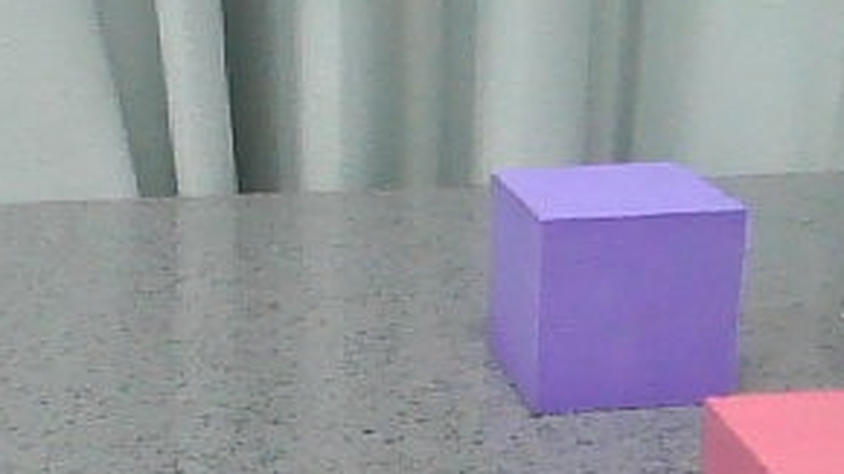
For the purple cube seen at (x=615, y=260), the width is 77 mm.
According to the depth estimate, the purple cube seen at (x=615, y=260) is 401 mm from the camera.
